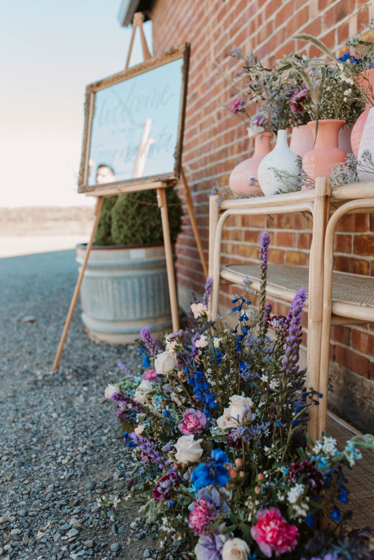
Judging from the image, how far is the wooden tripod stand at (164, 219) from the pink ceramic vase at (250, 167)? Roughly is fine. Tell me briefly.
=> About 0.6 meters apart.
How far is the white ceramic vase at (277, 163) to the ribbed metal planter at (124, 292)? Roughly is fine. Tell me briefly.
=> It's about 1.3 meters.
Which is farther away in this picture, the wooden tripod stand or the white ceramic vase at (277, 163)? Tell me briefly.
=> The wooden tripod stand is farther.
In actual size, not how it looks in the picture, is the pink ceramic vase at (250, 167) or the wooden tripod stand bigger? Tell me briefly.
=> The wooden tripod stand.
